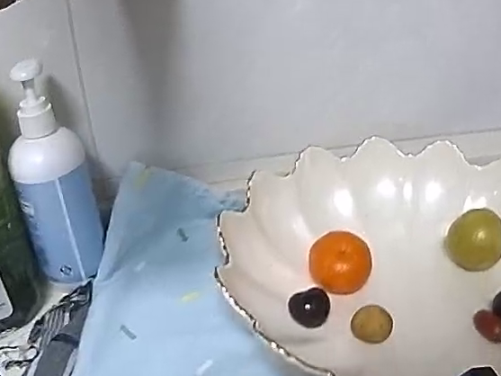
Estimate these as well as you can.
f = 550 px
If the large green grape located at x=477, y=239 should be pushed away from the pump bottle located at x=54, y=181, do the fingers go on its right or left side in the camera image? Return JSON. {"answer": "left"}
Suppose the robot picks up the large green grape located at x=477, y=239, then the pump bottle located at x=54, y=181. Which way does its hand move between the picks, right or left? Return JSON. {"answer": "left"}
